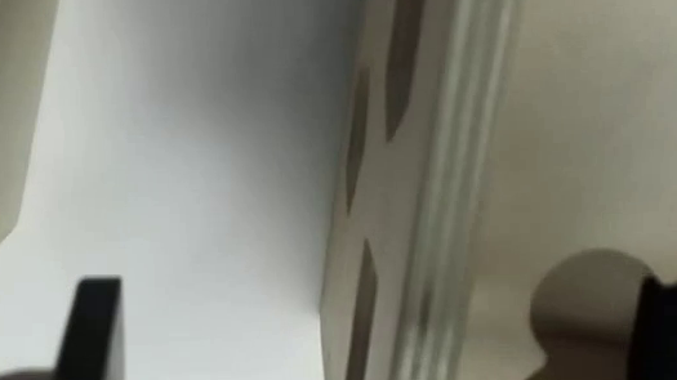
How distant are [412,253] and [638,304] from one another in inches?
1.56

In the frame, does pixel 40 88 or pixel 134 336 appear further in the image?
pixel 134 336

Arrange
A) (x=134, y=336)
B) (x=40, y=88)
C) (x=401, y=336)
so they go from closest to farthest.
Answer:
(x=401, y=336) < (x=40, y=88) < (x=134, y=336)

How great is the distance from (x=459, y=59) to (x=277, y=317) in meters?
0.157

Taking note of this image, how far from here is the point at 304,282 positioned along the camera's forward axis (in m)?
0.285

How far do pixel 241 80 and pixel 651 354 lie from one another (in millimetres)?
143

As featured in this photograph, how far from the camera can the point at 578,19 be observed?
147mm

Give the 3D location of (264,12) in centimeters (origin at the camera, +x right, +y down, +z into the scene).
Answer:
(-2.1, -4.9, 26.2)

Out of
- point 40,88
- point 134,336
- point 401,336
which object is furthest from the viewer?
point 134,336

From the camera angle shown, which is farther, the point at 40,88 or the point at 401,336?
the point at 40,88

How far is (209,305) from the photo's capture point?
0.933ft

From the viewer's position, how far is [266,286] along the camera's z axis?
28.4 cm

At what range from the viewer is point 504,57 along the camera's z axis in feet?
0.478

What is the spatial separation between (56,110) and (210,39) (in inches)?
1.95

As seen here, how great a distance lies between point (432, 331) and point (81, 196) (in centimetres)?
14.9

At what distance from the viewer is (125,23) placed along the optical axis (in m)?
0.260

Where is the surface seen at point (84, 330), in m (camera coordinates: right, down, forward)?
(-0.036, 0.020, 0.132)

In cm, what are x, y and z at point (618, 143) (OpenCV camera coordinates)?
(4.2, -0.7, 15.3)

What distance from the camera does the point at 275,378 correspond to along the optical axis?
0.959 ft

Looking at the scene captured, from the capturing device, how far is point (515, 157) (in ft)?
0.499

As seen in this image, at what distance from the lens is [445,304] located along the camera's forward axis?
0.155 meters
